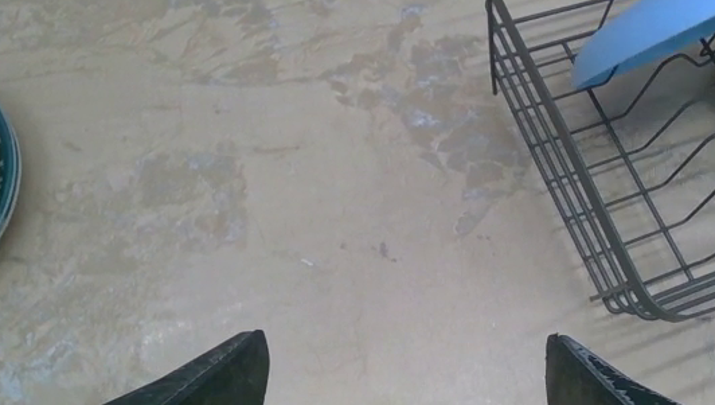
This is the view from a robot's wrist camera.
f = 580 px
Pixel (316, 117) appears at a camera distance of 45.1 centimetres.
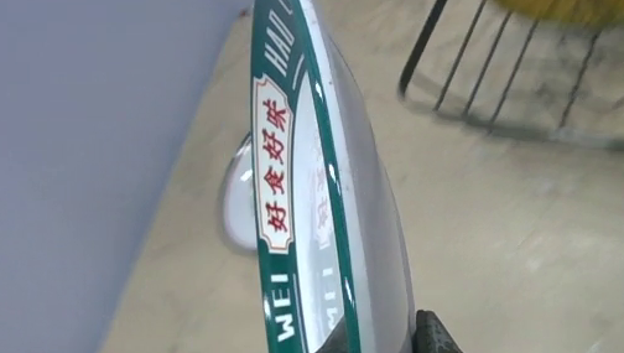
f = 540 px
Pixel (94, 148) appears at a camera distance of 82.3 centimetres.
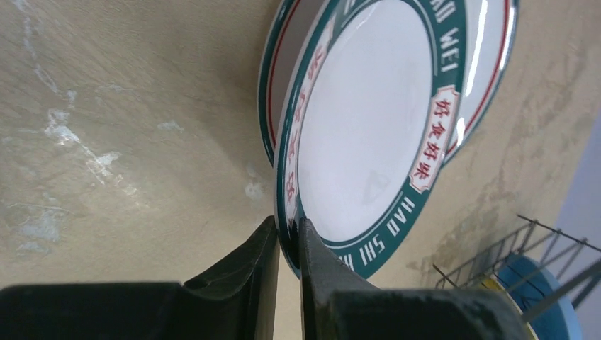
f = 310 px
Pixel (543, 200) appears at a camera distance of 49.2 centimetres.
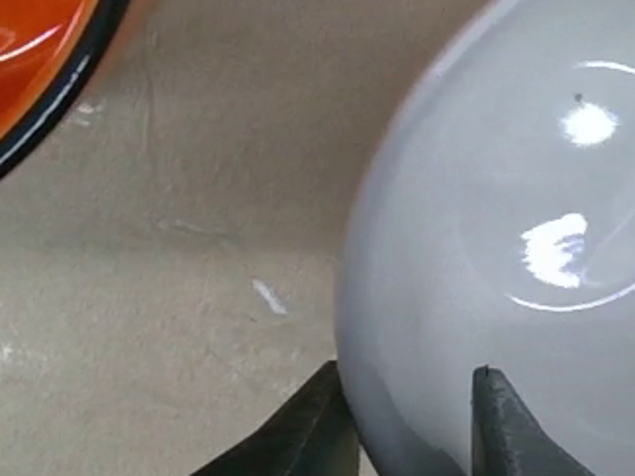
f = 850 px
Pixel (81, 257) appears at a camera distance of 17.7 centimetres.
